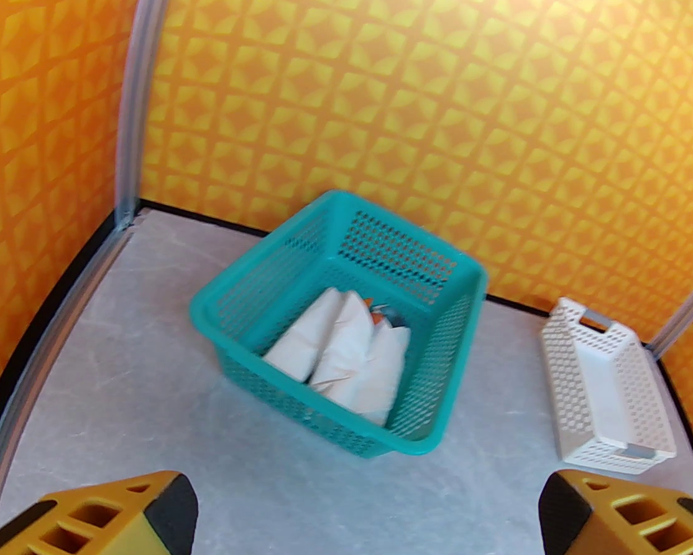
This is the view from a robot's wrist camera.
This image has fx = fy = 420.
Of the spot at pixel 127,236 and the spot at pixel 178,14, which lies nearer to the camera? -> The spot at pixel 178,14.
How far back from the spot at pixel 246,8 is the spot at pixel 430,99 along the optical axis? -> 8.2 cm.
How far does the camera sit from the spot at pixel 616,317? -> 77.2 cm.
